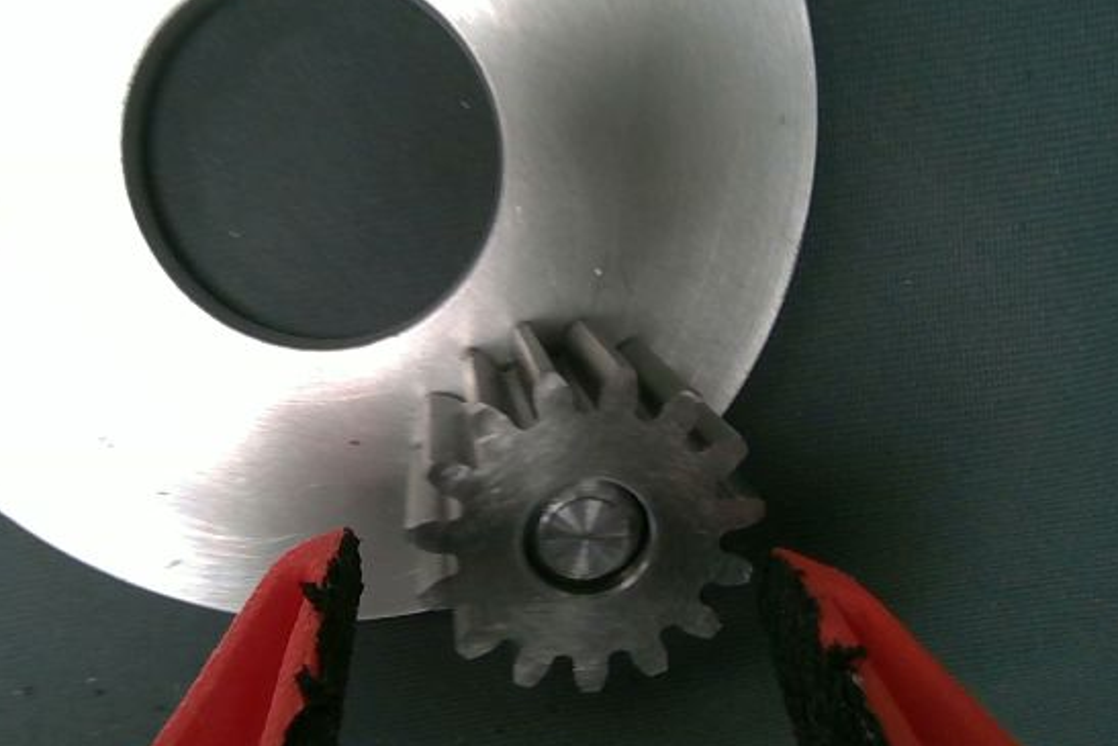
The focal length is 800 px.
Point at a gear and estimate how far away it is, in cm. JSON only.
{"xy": [577, 487], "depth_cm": 9.1}
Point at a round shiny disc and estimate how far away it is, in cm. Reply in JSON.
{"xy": [172, 446], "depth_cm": 11.2}
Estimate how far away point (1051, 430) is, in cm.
13.2
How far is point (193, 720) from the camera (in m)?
0.07
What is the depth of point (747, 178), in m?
0.11
